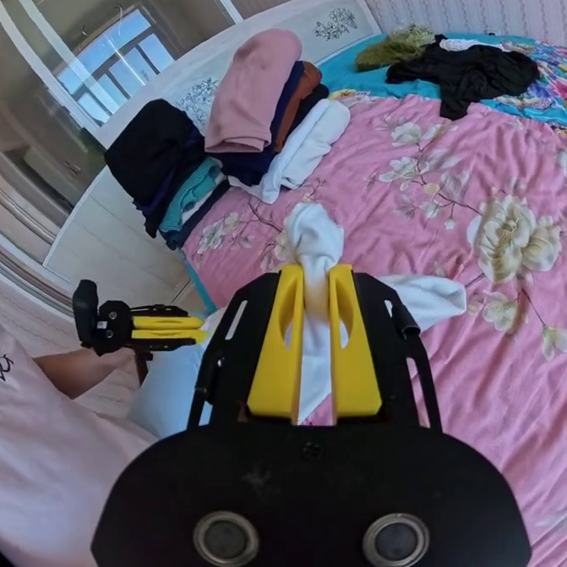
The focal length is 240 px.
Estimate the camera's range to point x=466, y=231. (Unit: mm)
approx. 276 mm
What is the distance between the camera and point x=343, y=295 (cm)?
approx. 9.6 cm
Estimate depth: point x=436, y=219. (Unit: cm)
approx. 31.1 cm
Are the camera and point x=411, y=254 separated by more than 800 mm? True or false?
false
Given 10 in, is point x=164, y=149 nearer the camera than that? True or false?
false
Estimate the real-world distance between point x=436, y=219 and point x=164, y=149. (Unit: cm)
approx. 62.4 cm
